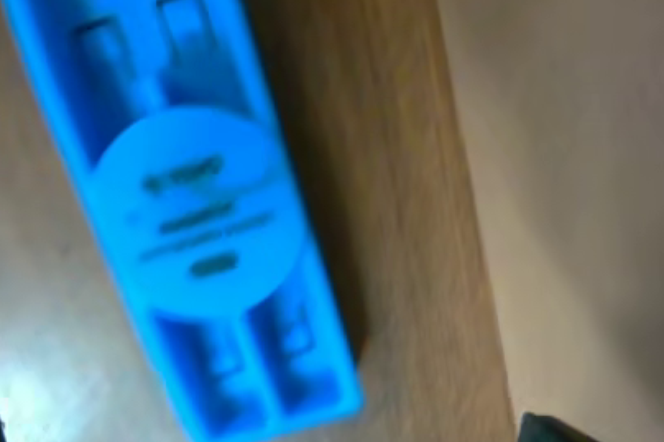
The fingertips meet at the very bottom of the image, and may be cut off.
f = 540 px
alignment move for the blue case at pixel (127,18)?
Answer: Left by 35 millimeters and up by 67 millimeters.
